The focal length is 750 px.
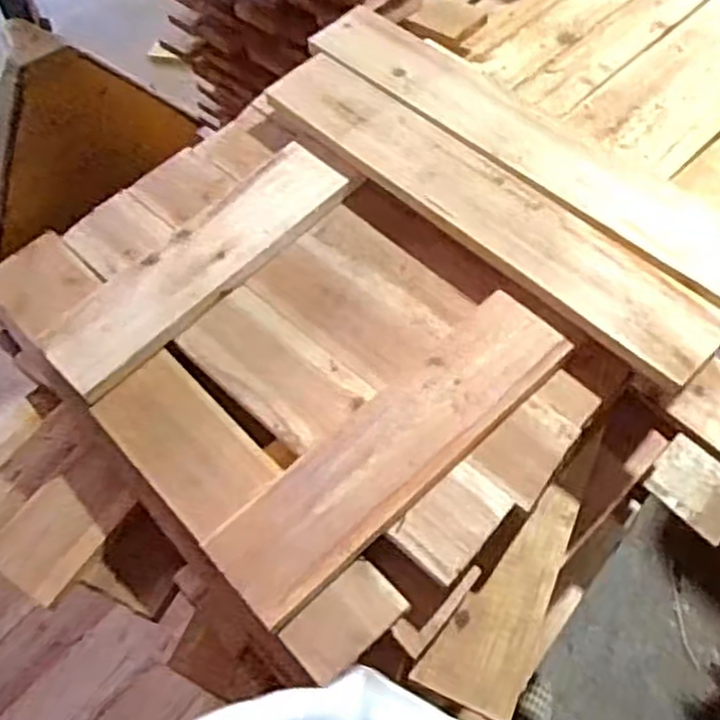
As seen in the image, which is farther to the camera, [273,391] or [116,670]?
[116,670]

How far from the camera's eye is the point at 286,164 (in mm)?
736

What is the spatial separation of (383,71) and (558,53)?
404 mm

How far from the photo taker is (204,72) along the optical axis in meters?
1.342

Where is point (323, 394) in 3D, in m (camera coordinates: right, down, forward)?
(-0.030, 0.027, 0.625)

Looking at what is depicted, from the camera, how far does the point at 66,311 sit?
0.689 m

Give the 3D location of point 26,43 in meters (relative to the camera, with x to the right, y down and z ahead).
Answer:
(-0.644, -0.614, 1.433)

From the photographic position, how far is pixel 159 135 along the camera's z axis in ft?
5.420

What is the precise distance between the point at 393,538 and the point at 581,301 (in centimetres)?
24.2

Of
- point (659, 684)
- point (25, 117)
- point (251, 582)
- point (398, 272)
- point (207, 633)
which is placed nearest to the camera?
point (251, 582)

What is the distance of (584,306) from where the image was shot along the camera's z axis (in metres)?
0.606

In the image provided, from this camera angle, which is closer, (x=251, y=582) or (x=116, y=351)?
(x=251, y=582)

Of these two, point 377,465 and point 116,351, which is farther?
point 116,351

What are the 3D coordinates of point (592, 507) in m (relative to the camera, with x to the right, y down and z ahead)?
(0.211, 0.132, 0.685)

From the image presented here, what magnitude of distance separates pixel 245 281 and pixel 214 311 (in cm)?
4.1

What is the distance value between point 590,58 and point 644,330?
590 mm

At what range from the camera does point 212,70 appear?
51.30 inches

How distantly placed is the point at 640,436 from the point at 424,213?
29.1 centimetres

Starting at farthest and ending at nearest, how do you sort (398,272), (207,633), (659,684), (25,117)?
(25,117) → (659,684) → (398,272) → (207,633)

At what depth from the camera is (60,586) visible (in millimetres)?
654

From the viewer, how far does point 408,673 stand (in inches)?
23.56

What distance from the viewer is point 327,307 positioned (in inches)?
26.68

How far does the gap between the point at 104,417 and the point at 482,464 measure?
1.009ft
